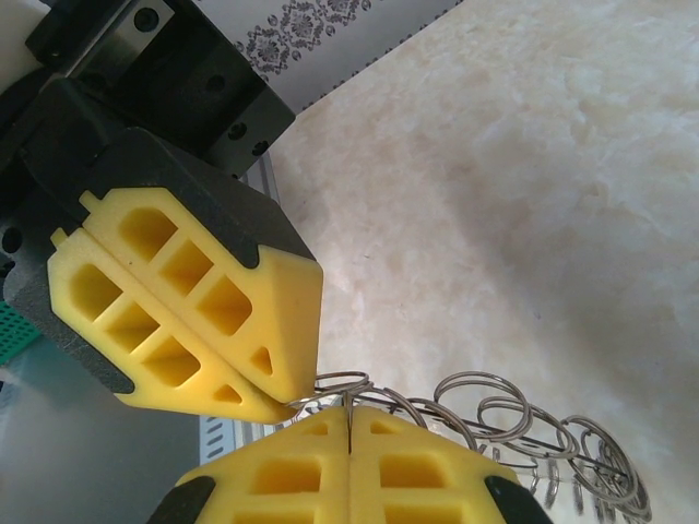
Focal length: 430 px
> What's the distance to the spot at (240,406) from the camera position? Measure in mm.
99
> What's the distance to the spot at (336,459) from the camera position? Measure in mm.
69
> What's the distance to the spot at (336,323) from the camera position? Measure in mm.
379
> What's the distance to the spot at (542,130) from the camera position? Measure in mm.
377
> What's the distance to the spot at (26,306) from the camera position? Measure in mm.
96
> What's the distance to the spot at (630,58) from the camera position? Measure in mm.
370
